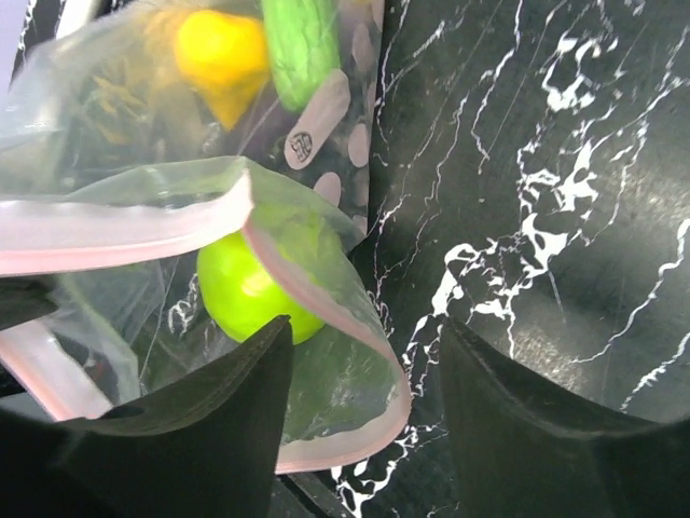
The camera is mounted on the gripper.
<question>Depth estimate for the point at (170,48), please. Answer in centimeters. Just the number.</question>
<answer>29.1</answer>
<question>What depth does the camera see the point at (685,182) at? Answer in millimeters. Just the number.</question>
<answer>230</answer>
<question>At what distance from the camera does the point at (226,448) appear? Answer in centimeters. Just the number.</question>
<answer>8.3</answer>
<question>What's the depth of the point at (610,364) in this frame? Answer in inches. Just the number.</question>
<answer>9.9</answer>
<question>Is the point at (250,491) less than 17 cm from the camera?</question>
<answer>yep</answer>
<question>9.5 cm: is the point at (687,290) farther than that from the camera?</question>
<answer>yep</answer>
